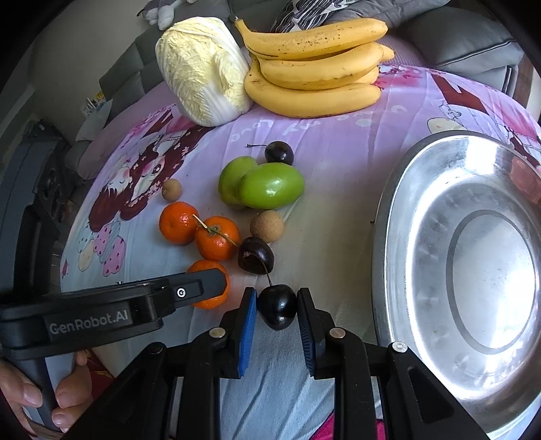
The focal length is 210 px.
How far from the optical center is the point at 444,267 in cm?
10.7

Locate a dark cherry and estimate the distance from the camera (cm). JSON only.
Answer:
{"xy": [277, 306], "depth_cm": 11.2}

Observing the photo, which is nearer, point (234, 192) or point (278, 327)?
point (278, 327)

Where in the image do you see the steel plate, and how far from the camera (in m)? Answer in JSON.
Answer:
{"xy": [399, 190], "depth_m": 0.110}

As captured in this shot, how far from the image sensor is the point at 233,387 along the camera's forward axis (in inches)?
4.64

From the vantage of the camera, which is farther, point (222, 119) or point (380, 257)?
point (222, 119)

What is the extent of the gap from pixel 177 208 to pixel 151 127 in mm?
397

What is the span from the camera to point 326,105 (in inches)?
7.73

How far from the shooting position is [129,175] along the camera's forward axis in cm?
31.2

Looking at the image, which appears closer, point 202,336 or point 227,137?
point 202,336

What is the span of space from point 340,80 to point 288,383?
0.282m

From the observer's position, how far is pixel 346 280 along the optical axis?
0.128 metres

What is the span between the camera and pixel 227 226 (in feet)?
0.515

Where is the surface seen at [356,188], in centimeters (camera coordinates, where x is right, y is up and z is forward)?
(6.5, 4.0, 15.2)

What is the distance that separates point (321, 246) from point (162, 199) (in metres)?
0.211

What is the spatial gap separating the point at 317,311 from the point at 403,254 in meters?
0.069

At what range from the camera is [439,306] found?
9.9cm

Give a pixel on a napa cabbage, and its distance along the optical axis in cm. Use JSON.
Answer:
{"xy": [202, 71], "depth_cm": 16.7}

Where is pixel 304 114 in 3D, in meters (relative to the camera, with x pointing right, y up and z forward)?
(0.035, 0.145, 0.210)

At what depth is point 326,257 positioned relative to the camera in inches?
5.50
